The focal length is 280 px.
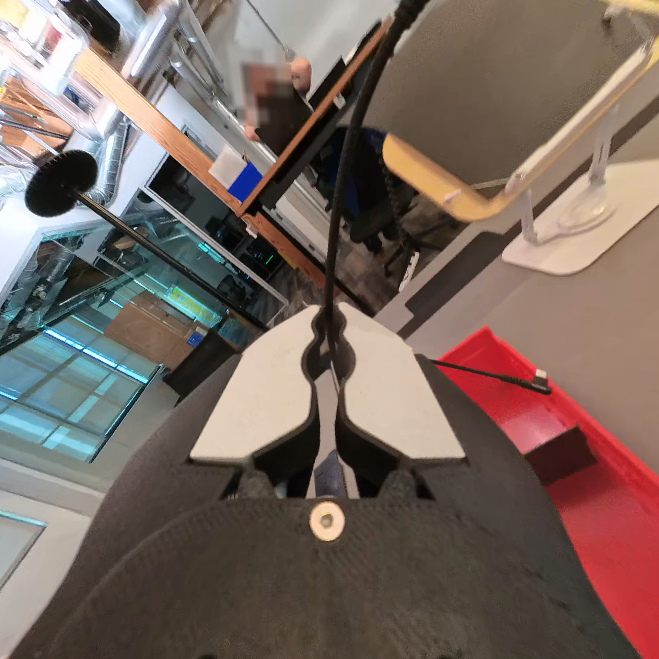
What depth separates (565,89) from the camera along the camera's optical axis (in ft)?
1.234

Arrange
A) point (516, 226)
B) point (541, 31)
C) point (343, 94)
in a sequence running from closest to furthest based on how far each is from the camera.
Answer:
point (541, 31), point (516, 226), point (343, 94)

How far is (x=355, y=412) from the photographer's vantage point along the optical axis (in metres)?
0.074

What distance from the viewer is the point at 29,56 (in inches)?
71.54

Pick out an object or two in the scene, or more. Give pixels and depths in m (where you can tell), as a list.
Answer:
- black angled plug (540, 381): 0.280 m
- wooden desk (171, 139): 2.254 m
- red bin (588, 499): 0.273 m
- black braided cable (335, 218)

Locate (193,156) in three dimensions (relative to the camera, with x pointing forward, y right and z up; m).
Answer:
(2.326, -1.148, 1.454)

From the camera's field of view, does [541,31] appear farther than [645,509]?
Yes

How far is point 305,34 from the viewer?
351.0 cm

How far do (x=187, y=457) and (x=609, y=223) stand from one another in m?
0.627

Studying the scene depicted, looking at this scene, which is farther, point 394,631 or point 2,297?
point 2,297

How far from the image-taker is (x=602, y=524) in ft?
0.846

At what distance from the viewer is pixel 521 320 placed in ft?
1.469

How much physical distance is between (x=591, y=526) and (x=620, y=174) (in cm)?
55.3

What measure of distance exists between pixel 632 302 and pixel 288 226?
162.01 inches

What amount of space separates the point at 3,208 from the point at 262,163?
109.78 inches

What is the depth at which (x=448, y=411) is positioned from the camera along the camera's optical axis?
7.4 cm

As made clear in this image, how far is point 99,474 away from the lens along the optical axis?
3973mm

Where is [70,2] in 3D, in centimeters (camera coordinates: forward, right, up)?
(218.1, -204.5, 257.6)
